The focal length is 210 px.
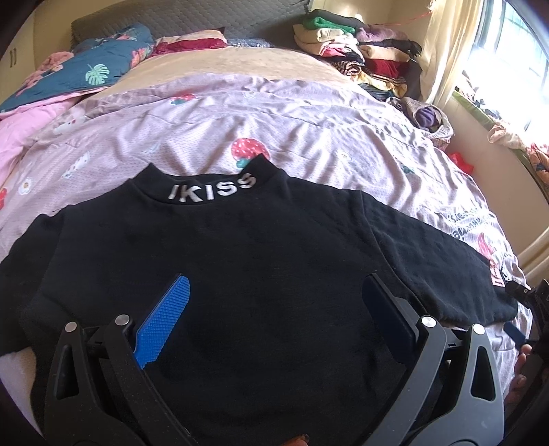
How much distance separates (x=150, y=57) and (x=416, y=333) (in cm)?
157.2

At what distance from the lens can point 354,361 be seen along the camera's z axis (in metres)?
0.13

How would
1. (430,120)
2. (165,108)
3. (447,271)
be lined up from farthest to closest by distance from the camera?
(430,120), (165,108), (447,271)

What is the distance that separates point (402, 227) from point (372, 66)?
153.9 cm

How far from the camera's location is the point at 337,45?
1.03 metres

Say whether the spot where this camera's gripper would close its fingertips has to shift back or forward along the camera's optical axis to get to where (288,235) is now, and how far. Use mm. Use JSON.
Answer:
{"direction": "forward", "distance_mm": 57}

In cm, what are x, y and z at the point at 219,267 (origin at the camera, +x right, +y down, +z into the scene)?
(-4.3, 3.9, 16.1)

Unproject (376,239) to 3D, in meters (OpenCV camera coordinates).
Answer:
(0.106, 0.022, 0.200)

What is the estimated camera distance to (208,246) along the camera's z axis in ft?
0.56

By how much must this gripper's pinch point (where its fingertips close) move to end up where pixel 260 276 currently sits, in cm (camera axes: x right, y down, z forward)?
(-1.0, 1.1, 3.3)

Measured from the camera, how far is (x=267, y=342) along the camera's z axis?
133mm

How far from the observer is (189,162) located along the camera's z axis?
0.25 m

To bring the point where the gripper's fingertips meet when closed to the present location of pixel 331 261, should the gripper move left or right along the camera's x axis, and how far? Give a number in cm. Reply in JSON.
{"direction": "right", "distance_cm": 5.1}

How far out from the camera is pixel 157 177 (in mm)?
201

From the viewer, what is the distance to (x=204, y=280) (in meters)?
0.15

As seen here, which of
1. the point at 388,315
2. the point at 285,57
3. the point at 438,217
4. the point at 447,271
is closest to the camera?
the point at 388,315

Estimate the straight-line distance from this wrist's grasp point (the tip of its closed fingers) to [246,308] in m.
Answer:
0.04

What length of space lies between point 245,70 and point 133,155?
607 mm

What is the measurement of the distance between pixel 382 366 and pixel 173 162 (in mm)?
311

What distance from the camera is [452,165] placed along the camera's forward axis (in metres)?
0.40

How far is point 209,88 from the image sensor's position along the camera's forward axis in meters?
0.40

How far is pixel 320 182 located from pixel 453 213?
25.5 cm

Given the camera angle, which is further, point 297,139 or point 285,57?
point 285,57

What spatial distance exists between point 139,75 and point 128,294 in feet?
2.96

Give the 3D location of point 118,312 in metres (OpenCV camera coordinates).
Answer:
(-0.123, 0.075, 0.122)

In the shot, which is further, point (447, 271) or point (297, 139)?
point (297, 139)

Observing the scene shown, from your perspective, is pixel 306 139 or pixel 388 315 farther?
pixel 306 139
